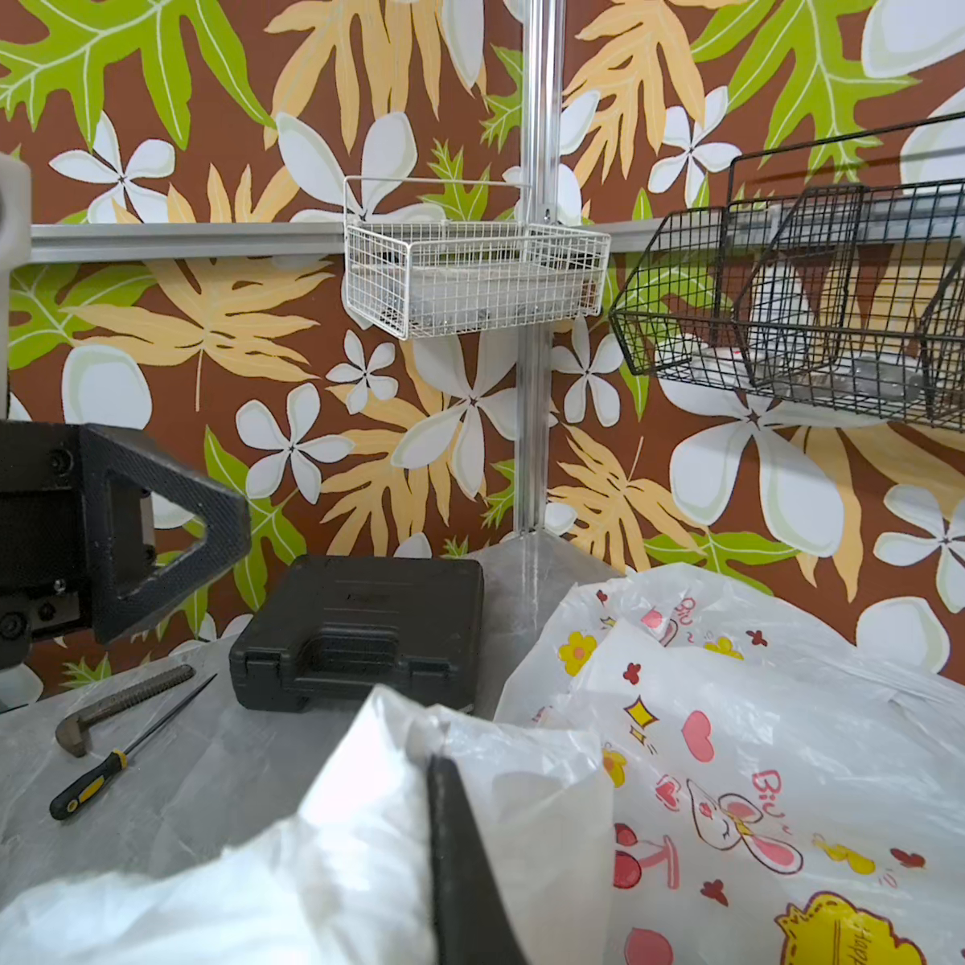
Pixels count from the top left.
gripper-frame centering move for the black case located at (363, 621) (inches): left by 2.4, down by 10.4
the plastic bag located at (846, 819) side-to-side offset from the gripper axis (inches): right by 9.3
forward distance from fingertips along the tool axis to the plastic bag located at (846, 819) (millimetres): 132
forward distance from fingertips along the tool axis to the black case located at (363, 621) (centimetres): 35.6
